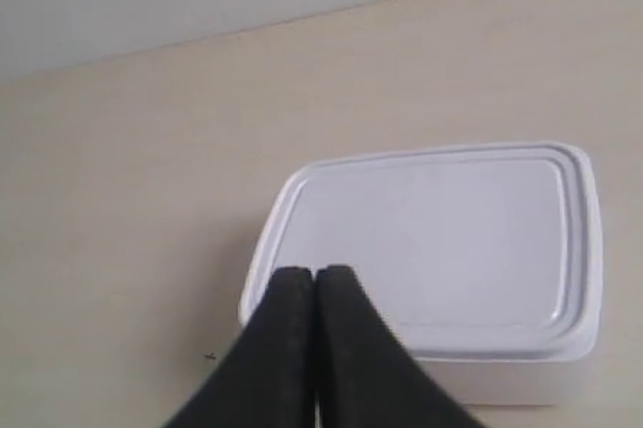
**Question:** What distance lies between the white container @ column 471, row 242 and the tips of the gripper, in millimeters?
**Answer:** 264 millimeters

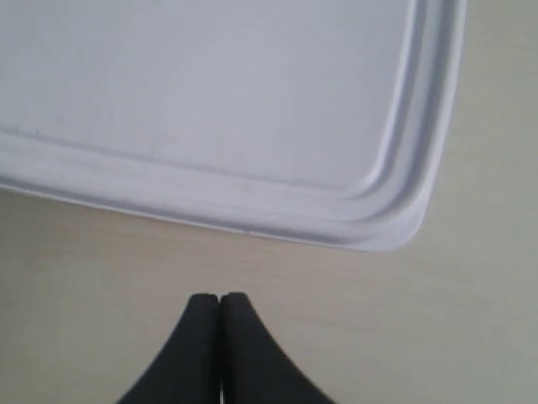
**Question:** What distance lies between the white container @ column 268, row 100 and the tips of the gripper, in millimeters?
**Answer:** 74 millimeters

